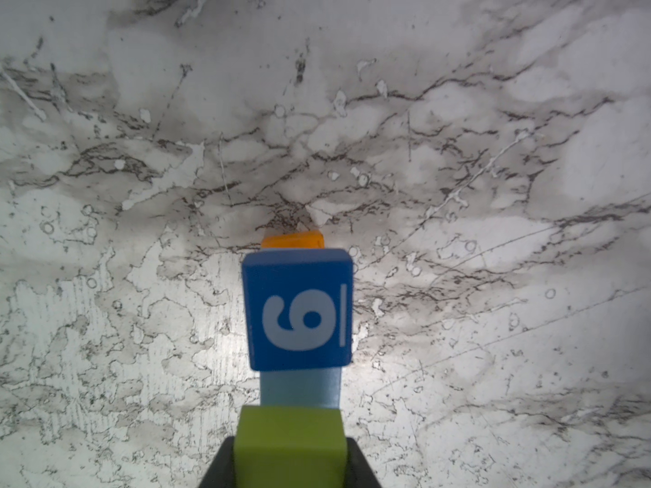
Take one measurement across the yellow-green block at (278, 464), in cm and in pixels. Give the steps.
True span ~ 3.0 cm
Edge pixels: (234, 463), (345, 467)
Span in the image = sqrt((345 - 234)**2 + (467 - 463)**2) = 111 px
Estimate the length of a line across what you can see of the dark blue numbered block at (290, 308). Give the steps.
True span ~ 2.9 cm
Edge pixels: (246, 311), (352, 306)
Span in the image = sqrt((352 - 246)**2 + (311 - 306)**2) = 106 px
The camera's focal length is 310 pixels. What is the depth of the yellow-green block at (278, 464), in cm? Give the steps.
Distance = focal length * true span / span in the image = 310 * 3.0 / 111 = 8.4 cm
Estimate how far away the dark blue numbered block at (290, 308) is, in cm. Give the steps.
Distance = focal length * true span / span in the image = 310 * 2.9 / 106 = 8.5 cm
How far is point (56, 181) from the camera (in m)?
0.142
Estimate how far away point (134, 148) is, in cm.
13.9
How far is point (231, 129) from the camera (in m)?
0.137
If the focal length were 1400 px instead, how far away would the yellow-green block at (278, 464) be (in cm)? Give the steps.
Distance = focal length * true span / span in the image = 1400 * 3.0 / 111 = 37.8 cm
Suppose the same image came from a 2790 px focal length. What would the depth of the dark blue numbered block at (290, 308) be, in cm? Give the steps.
Distance = focal length * true span / span in the image = 2790 * 2.9 / 106 = 76.3 cm
